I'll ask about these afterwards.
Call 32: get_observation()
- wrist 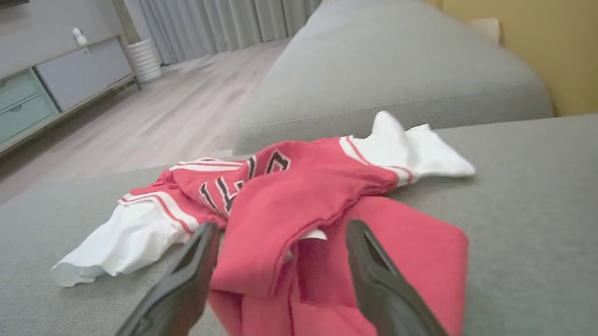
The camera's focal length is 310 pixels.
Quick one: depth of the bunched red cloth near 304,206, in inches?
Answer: Somewhere near 7.0 inches.
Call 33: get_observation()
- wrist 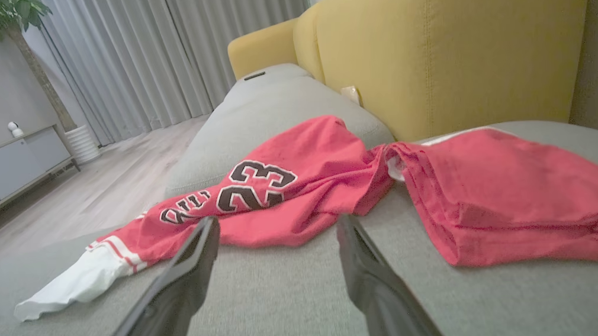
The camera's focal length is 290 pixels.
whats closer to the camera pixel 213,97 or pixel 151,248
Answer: That would be pixel 151,248.
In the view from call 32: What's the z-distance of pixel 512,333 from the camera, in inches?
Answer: About 5.8 inches from the camera.
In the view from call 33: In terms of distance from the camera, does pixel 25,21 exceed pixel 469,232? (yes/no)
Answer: Yes
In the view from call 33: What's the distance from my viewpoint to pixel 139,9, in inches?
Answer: I'd say 128.5 inches.
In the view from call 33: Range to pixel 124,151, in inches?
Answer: Around 119.0 inches.
